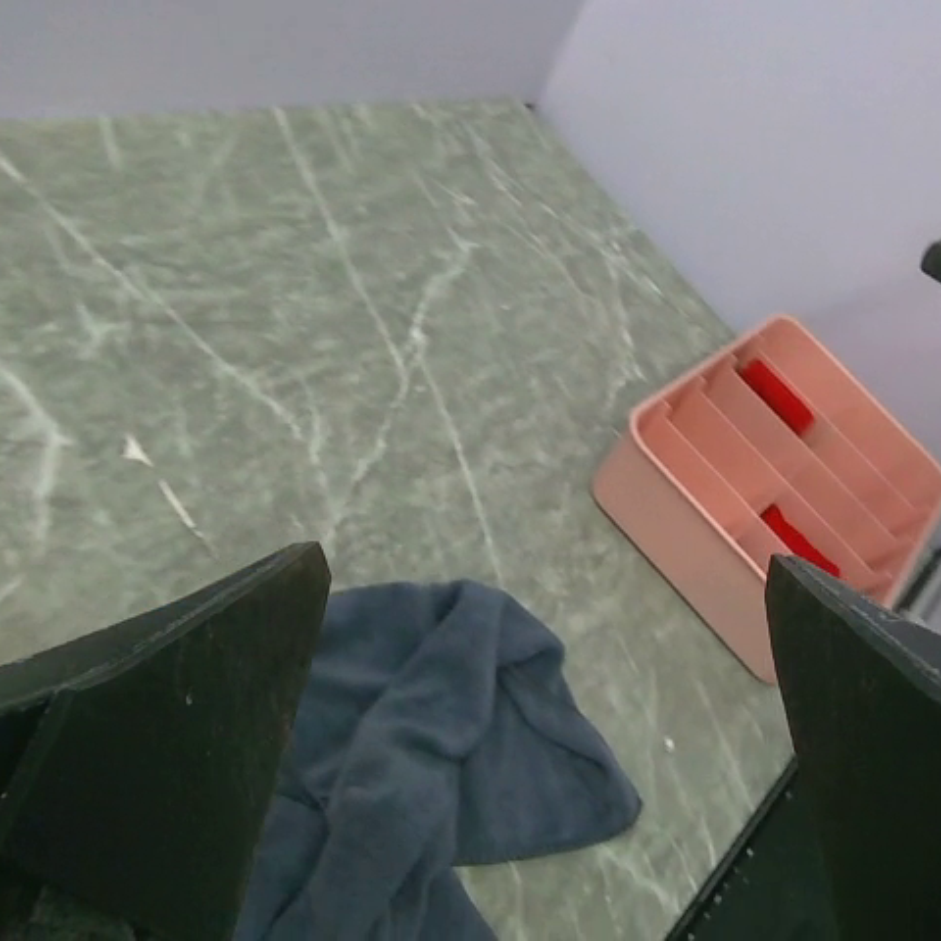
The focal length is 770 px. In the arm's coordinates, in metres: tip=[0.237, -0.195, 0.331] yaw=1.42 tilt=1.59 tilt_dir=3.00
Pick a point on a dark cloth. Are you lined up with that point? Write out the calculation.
Dark cloth: pixel (445, 749)
Where the gripper would land if it went straight down: (273, 882)
Error right in the image ≈ 0.069 m
Error up in the image ≈ 0.069 m
Image right, in the arm's axes = (cos(yaw), sin(yaw)) = (cos(1.42), sin(1.42)) = (0.150, 0.989)
Image up, in the arm's axes = (-sin(yaw), cos(yaw)) = (-0.989, 0.150)
Move = error right × image right + error up × image up = 0.069 × (0.150, 0.989) + 0.069 × (-0.989, 0.150) = (-0.058, 0.079) m
Target = tip + move = (0.237, -0.195) + (-0.058, 0.079) = (0.179, -0.116) m
Distance to move = √((-0.058)² + 0.079²) = 0.098 m
Lined up (within 0.02 m)? 0.098 ≥ 0.02, so no
